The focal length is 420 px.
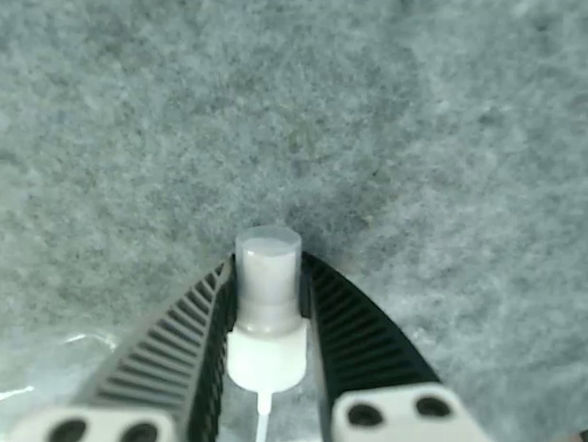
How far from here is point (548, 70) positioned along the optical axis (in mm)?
104

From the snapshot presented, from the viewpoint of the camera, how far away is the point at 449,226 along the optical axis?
0.401 feet

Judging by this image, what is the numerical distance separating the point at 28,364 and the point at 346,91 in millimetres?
140

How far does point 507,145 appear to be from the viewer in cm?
11.2

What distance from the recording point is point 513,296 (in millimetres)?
132

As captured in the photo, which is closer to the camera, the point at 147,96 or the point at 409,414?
the point at 409,414

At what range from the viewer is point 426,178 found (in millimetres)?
116

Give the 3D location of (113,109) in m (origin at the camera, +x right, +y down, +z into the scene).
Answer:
(-0.046, -0.029, 0.109)

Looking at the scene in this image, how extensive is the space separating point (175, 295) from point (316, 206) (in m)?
0.045

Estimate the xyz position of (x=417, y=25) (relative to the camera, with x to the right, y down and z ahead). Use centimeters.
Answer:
(2.9, -4.6, 10.0)

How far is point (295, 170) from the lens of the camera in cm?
11.6

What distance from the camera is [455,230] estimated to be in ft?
0.403

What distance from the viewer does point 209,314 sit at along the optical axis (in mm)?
104

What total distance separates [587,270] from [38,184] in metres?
0.161

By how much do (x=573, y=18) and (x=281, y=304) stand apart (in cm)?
10.0

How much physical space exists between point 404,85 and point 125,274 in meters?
0.098

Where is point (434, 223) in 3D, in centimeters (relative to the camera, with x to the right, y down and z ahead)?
(4.0, 0.1, 12.2)

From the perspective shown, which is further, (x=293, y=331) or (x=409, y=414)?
(x=293, y=331)

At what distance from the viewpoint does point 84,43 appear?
0.336 feet

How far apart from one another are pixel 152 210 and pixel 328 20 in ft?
0.227
